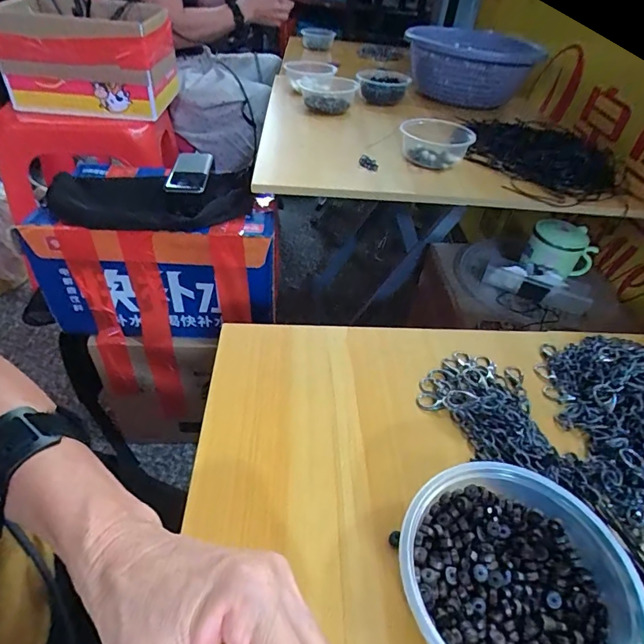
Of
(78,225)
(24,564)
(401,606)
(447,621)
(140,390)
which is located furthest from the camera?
(140,390)

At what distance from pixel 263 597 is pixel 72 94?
39.43 inches

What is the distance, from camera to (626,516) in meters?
0.274

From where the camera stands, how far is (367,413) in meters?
0.330

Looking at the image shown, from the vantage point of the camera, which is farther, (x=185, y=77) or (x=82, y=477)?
(x=185, y=77)

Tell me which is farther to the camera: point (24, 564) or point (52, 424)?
point (24, 564)

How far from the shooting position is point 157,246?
588mm

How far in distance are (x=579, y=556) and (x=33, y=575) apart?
34.4 cm

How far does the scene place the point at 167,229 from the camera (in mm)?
574

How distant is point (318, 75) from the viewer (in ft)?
2.753

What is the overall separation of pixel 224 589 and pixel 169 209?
52.3 cm

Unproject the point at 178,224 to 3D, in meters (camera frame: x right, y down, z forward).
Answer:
(-0.189, -0.129, 0.575)

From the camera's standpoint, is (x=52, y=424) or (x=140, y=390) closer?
(x=52, y=424)

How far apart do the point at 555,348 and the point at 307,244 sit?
3.610 feet

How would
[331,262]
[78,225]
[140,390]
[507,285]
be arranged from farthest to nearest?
[331,262]
[140,390]
[507,285]
[78,225]

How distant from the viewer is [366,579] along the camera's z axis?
24.5 cm

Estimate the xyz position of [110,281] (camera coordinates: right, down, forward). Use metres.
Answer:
(-0.302, -0.057, 0.621)

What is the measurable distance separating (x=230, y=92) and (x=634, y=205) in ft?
3.191

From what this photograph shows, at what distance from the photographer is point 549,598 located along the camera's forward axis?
222mm

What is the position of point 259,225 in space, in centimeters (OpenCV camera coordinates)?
(-8.6, -13.5, 60.7)

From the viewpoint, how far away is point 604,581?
22.0cm

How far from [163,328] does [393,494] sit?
0.503 m

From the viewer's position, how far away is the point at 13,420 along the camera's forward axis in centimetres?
25.6
